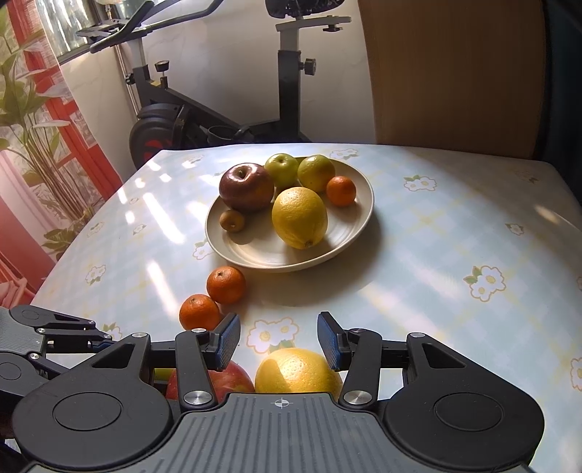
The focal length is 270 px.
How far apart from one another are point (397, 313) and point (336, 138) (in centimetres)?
102.9

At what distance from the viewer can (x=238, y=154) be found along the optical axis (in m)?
0.490

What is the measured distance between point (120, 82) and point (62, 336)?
141.8cm

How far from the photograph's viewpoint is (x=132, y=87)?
41.82 inches

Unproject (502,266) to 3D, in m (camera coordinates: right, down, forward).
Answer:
(0.225, 0.011, 0.206)

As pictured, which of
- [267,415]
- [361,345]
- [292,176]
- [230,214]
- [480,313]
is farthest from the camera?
[292,176]

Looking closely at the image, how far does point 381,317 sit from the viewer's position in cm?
21.7

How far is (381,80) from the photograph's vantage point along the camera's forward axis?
34.7cm

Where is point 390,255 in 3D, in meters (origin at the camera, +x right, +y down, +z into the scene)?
(0.112, 0.000, 0.255)

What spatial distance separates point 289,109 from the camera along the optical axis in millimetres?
754

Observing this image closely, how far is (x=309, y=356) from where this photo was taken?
167mm

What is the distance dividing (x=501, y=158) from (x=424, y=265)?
0.298m

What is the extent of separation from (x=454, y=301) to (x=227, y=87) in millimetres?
1191

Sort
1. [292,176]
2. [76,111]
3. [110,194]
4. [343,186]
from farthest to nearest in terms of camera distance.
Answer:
[110,194] > [76,111] > [292,176] > [343,186]

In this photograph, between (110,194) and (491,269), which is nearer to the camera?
(491,269)

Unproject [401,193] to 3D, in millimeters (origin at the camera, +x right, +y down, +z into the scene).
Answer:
(154, -77, 311)

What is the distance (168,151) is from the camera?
62.9 cm

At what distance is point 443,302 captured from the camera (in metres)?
0.206

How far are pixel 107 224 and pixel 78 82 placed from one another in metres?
0.987

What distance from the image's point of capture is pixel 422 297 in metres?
0.216

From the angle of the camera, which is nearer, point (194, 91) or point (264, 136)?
point (264, 136)

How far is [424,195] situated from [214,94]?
111.3cm

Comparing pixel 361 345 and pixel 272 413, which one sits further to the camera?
pixel 361 345
